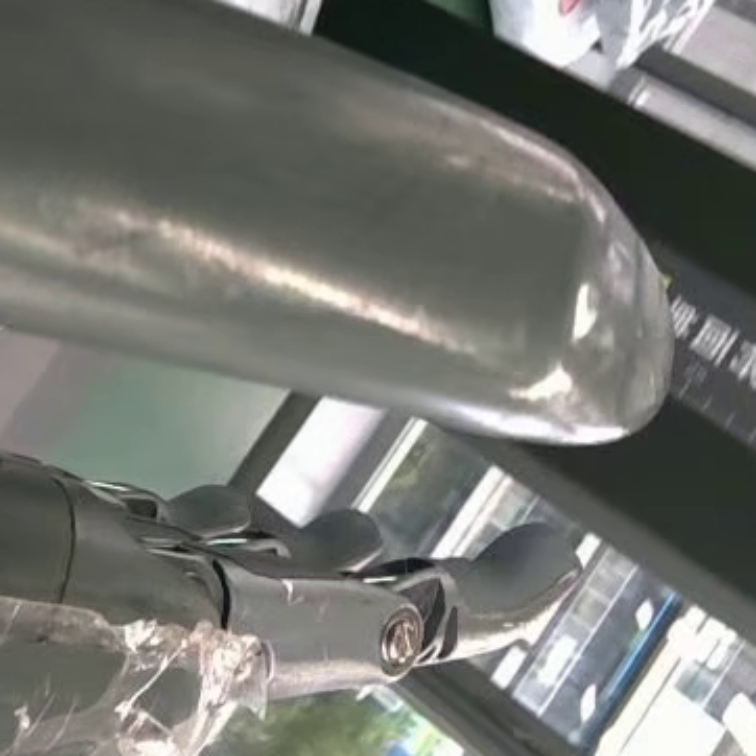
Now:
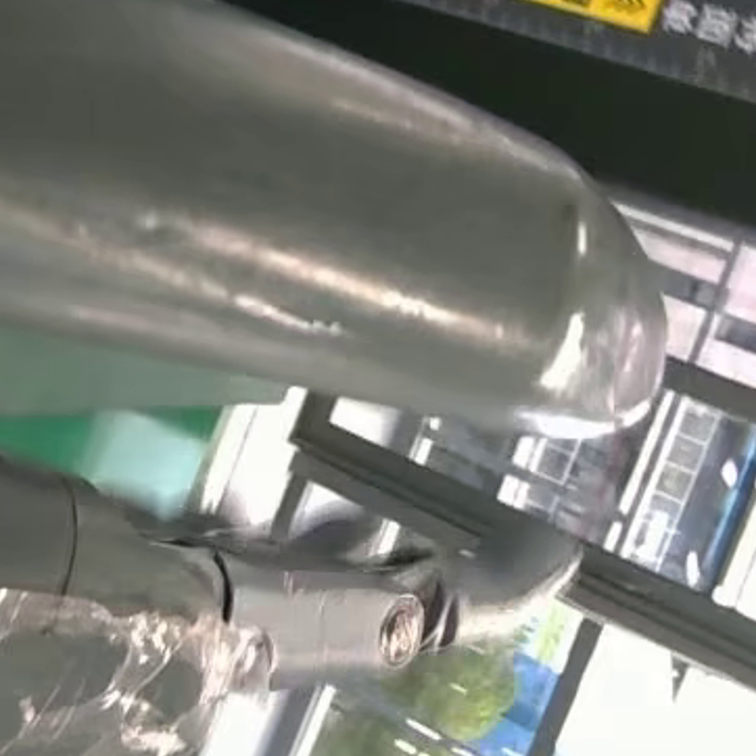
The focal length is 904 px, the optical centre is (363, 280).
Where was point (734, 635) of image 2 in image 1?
out of view
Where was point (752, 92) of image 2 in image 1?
[736, 423]
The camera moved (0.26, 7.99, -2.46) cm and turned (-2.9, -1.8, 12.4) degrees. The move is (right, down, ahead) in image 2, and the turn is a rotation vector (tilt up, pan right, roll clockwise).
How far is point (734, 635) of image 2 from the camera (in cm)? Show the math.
Same point in image 1: out of view, so can't triangulate
Depth by eye ≈ 189.3 cm
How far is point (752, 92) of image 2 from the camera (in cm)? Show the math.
Same point in image 1: (736, 423)
Lens distortion: small
Corrected for the turn = (736, 423) rotated by (2.9, 1.8, -12.4) degrees = (785, 291)
Shift in y = 291 - 92 = 199 px
Pixels from centre = 291 - 280 = 11 px
Depth = (focal length · move down - pixels from centre · move ahead) / shift = (904 · 7.99 - 11 · (-2.46)) / 199 = (7222.96 - (-27.06)) / 199 = 7250.02 / 199 = 36.4 cm
